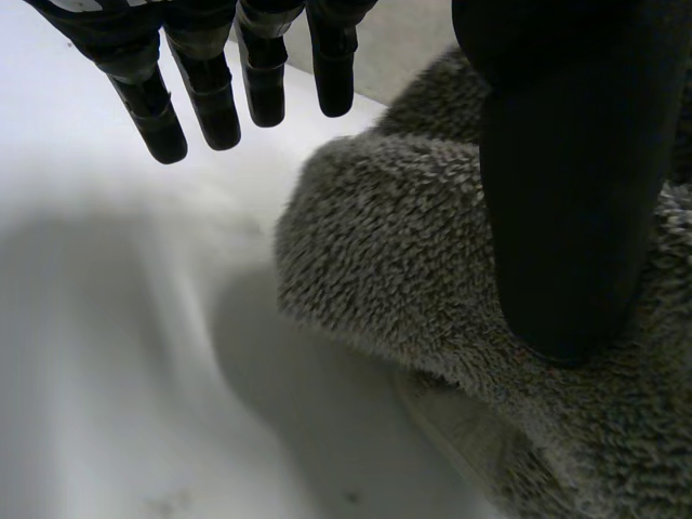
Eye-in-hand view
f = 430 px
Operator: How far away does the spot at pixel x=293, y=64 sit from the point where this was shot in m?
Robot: approx. 0.731 meters
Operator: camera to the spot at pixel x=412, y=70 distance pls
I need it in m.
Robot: approx. 0.861 meters
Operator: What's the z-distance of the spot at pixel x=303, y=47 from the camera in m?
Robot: approx. 0.722 meters
